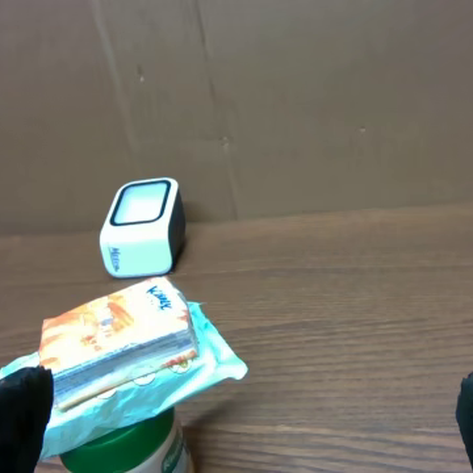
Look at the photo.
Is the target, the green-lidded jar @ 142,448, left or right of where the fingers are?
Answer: Left.
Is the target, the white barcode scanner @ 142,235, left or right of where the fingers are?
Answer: Left.
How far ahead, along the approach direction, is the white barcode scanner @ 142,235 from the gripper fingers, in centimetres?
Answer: 38.9 centimetres.
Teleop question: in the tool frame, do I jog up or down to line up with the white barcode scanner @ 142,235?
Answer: Down.
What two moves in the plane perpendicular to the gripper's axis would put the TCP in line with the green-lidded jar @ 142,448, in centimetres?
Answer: 6.0 centimetres to the left, then 12.1 centimetres down.
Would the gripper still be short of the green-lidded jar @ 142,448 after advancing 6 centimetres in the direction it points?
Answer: Yes.
